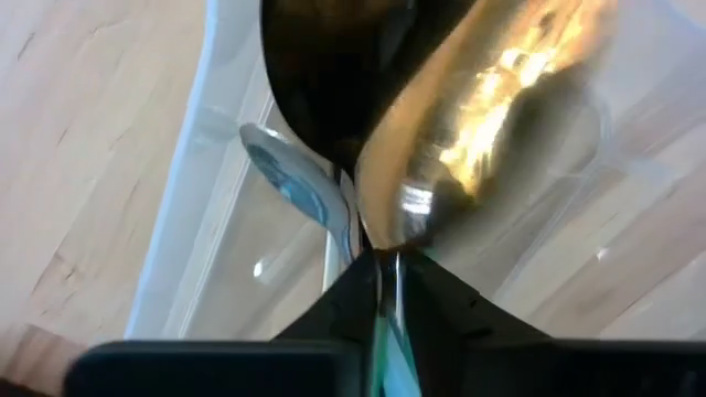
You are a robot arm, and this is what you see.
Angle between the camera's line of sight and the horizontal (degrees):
66
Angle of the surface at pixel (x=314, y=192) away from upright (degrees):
77
